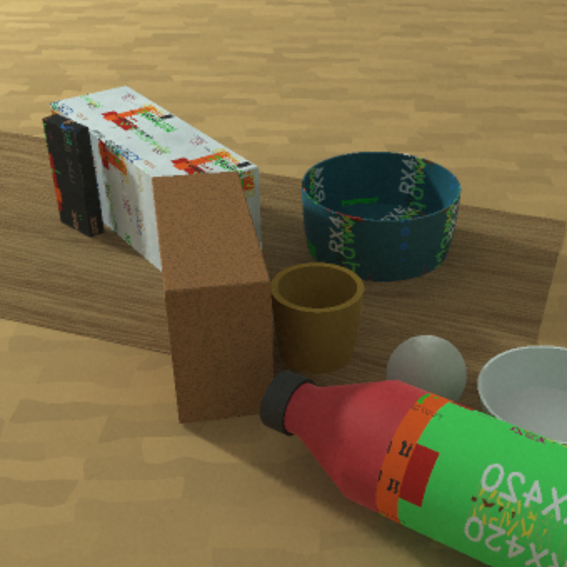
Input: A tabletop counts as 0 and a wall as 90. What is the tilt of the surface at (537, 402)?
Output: approx. 0 degrees
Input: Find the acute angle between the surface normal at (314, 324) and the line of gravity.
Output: approx. 87 degrees
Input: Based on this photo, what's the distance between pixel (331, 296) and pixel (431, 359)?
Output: approx. 9.6 cm
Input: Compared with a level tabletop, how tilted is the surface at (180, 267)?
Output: approx. 0 degrees
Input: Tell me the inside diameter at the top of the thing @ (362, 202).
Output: approx. 10.4 cm
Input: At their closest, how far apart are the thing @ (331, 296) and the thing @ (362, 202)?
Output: approx. 5.5 cm
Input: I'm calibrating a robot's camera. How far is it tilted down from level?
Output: approx. 32 degrees
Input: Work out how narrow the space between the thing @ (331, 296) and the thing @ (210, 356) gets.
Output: approx. 0.7 cm
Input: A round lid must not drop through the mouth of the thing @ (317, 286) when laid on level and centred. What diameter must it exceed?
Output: approx. 4.5 cm
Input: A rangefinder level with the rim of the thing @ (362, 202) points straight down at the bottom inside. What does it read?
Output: approx. 3.9 cm
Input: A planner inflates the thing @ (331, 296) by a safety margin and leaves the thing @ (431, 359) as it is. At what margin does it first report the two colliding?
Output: approx. 3.1 cm
